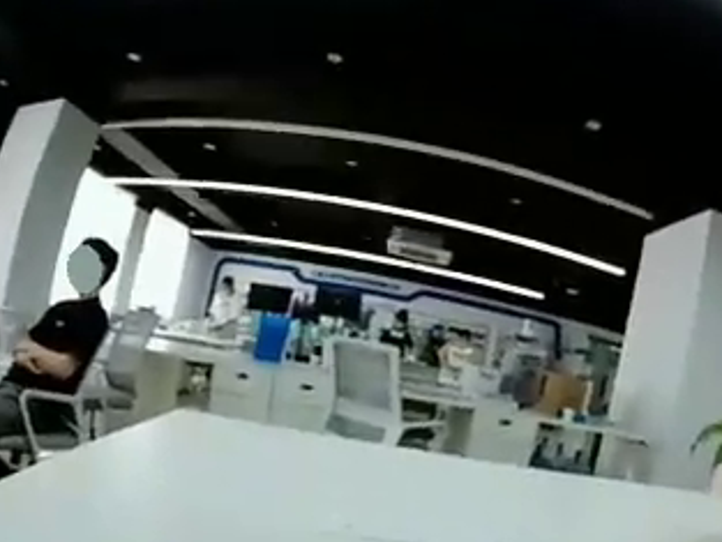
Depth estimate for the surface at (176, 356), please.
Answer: Roughly 2.83 m
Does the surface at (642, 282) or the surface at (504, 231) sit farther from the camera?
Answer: The surface at (504, 231)
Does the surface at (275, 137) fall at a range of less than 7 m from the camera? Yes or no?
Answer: Yes
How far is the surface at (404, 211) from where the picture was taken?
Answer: Roughly 4.97 m
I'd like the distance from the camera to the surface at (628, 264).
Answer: Roughly 4.56 m
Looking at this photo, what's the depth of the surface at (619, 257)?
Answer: Roughly 4.57 m
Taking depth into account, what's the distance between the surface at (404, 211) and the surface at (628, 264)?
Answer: Roughly 2.38 m
